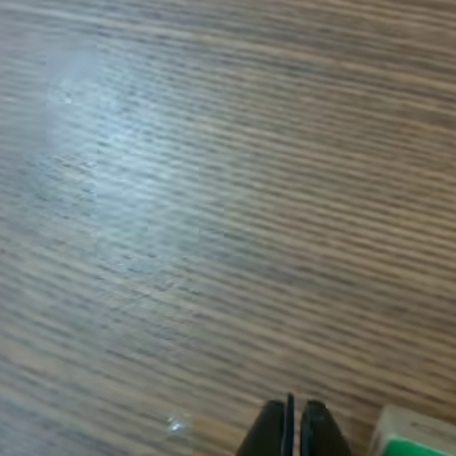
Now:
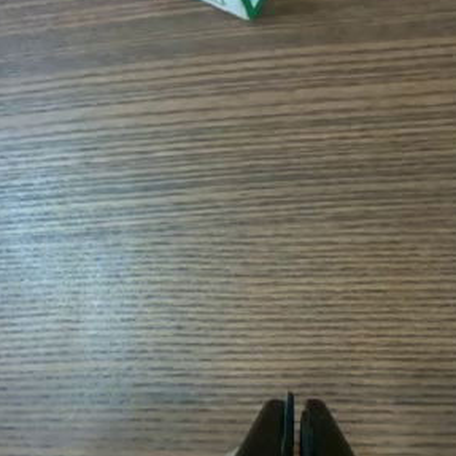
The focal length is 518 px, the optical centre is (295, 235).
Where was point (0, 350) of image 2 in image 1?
[358, 237]
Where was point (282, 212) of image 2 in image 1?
out of view
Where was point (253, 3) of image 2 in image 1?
out of view
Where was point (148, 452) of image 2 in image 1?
out of view
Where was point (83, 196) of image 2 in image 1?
out of view
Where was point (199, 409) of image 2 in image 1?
out of view
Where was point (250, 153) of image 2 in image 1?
out of view
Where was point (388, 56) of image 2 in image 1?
out of view
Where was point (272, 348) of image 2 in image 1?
out of view
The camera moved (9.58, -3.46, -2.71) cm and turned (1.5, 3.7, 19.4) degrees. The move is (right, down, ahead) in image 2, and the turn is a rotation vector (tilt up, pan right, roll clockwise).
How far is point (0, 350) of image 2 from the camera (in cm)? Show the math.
Same point in image 1: (358, 237)
Lens distortion: small
Corrected for the turn = (358, 237) rotated by (-1.5, -3.7, -19.4) degrees = (324, 235)
Disparity in x = 324 − 0 = 324 px
Pixels from centre = 324 − 295 = 29 px
Depth = (focal length × move right − pixels from centre × move ahead) / disparity = (518 × 9.58 − 29 × (-2.71)) / 324 = (4962.44 − (-78.59)) / 324 = 5041.03 / 324 = 15.6 cm
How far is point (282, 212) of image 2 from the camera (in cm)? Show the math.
Same point in image 1: out of view, so can't triangulate
Depth ≈ 14.6 cm
